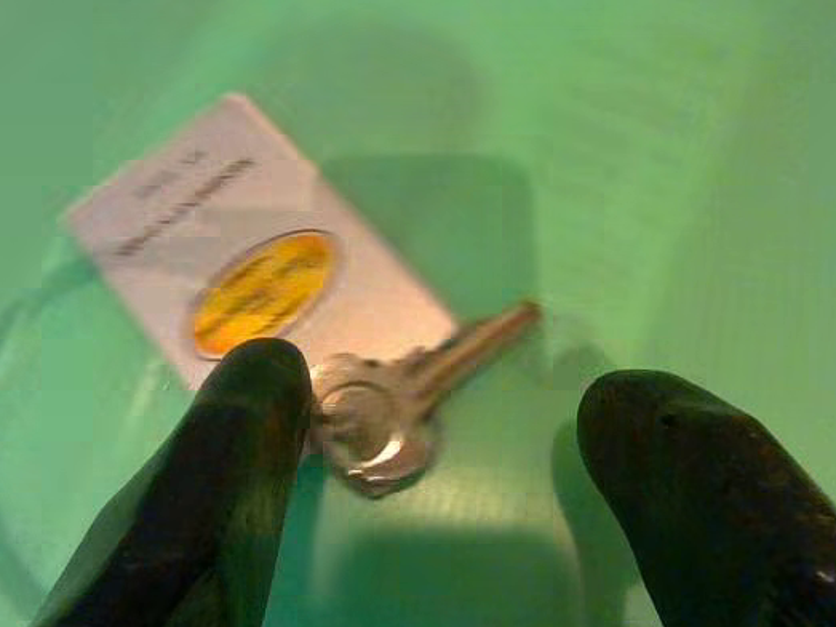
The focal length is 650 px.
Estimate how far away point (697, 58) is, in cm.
14.5
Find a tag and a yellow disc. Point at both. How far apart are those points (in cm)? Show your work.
Tag: at (224, 240), depth ≈ 13.4 cm
Yellow disc: at (277, 283), depth ≈ 12.8 cm
Offset across the image ≈ 1.5 cm
Depth offset = 13.4 − 12.8 = 0.6 cm
Total distance = √(offset across the image² + depth offset²) = √(1.5² + 0.6²) = 1.6 cm
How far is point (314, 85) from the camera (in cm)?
14.9
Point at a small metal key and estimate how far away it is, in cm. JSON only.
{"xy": [376, 432], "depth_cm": 11.1}
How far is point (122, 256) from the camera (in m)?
0.136
